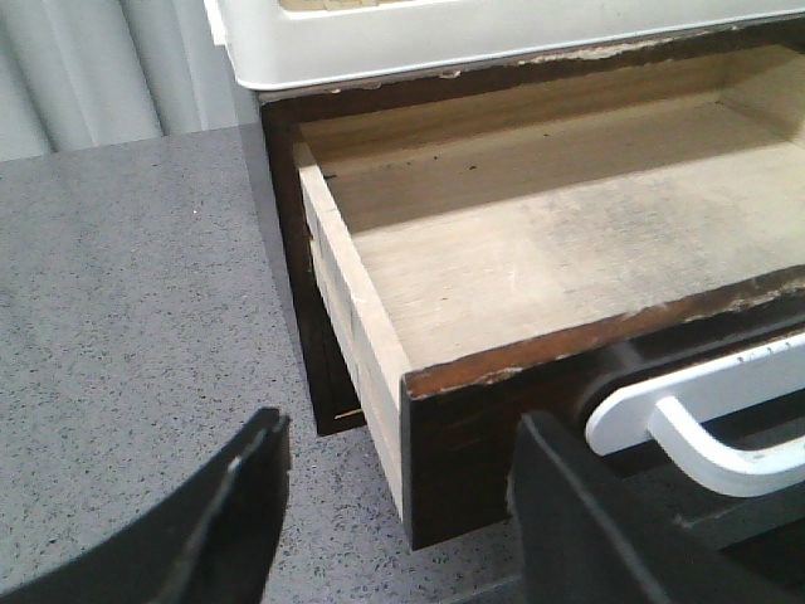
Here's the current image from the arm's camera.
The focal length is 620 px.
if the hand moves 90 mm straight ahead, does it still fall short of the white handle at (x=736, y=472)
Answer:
No
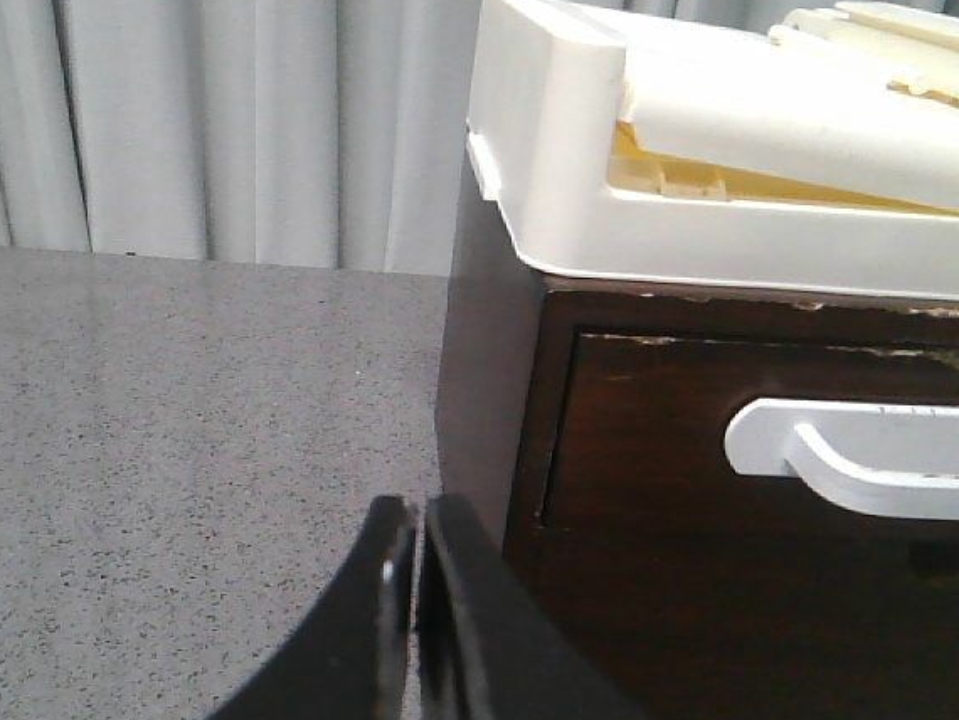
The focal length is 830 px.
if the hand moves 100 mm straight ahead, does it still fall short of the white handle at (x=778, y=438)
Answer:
Yes
